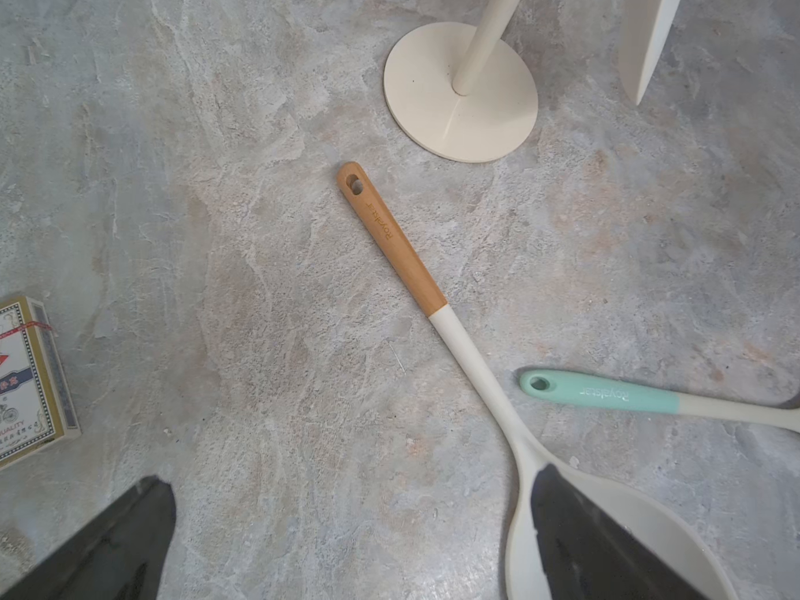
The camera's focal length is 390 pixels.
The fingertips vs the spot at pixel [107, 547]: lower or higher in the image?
The fingertips are higher in the image.
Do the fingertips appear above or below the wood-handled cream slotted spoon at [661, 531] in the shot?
In the shot, the fingertips are above the wood-handled cream slotted spoon at [661, 531].
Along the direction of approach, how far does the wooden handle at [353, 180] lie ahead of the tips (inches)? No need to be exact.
9 inches more.
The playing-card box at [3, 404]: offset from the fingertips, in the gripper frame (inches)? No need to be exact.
The TCP reaches the playing-card box at [3, 404] after a tool-frame translation of 8 inches to the left, 3 inches down and 4 inches forward.
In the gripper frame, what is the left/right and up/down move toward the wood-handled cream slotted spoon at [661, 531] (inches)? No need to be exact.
The gripper should go 8 inches to the right and 7 inches down.
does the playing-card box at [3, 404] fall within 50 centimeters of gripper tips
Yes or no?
Yes.
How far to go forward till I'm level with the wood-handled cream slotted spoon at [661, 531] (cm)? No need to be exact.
Around 9 centimeters forward.
